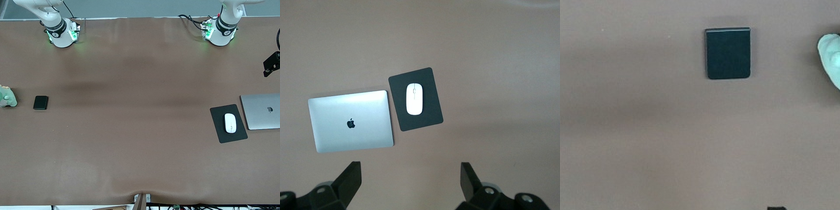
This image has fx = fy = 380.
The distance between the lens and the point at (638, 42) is 61.6 cm.
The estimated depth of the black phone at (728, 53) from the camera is 61.0 cm.
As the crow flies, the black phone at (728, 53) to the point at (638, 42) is 15.2 cm.
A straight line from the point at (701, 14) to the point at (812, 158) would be 32.3 cm long.
